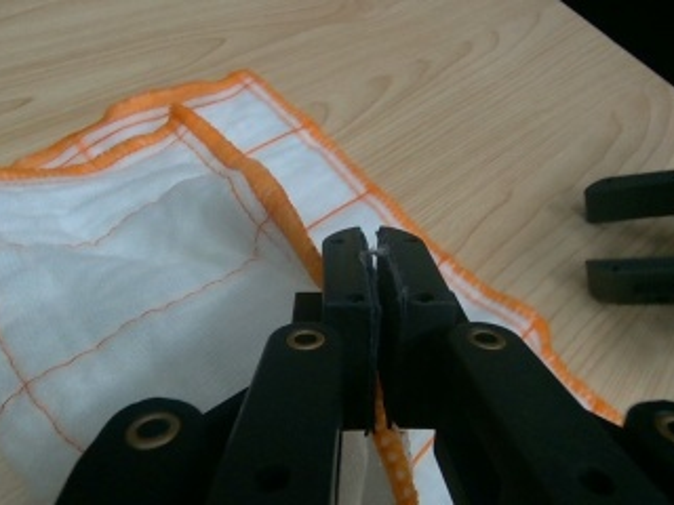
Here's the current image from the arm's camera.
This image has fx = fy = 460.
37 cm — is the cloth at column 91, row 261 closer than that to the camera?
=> Yes
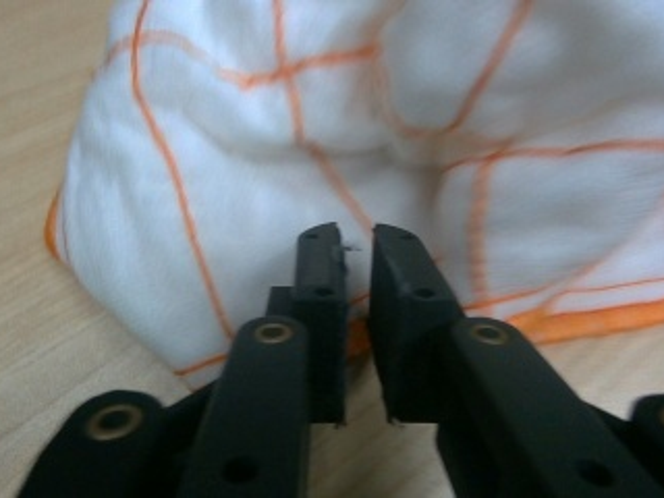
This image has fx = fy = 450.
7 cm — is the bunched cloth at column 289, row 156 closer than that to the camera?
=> No
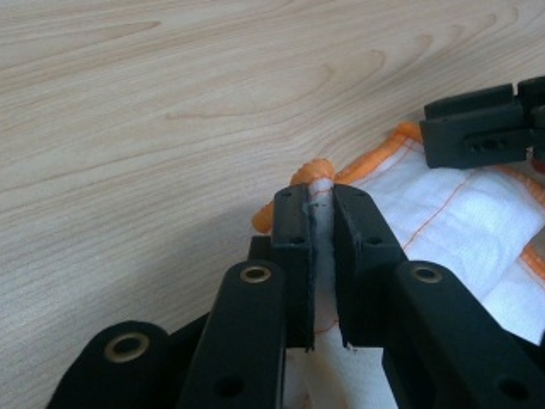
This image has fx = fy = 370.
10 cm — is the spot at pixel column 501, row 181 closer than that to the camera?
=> No
